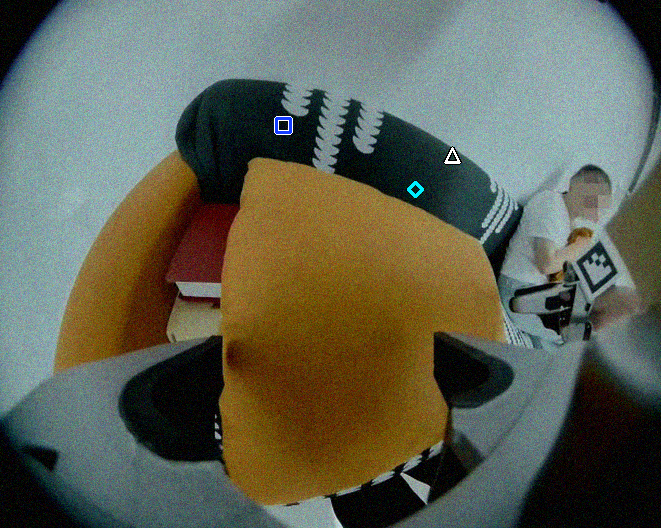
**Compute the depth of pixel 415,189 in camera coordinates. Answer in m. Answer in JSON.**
{"result_m": 0.328}

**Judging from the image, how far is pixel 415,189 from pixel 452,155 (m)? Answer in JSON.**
{"result_m": 0.146}

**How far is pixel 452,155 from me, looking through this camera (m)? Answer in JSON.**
{"result_m": 0.300}

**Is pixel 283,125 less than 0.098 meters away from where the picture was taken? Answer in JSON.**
{"result": false}

